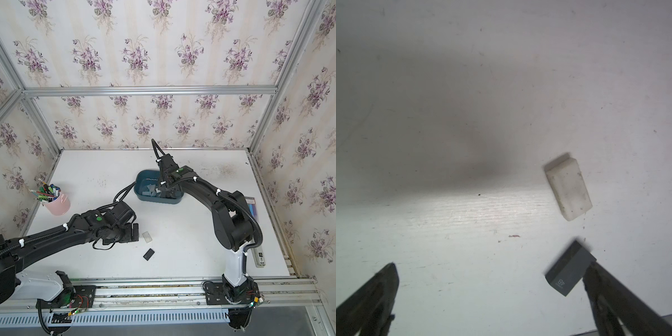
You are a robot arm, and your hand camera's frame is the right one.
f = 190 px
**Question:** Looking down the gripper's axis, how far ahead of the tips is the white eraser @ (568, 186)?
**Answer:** 0.064 m

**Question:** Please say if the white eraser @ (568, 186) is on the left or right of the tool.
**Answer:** right

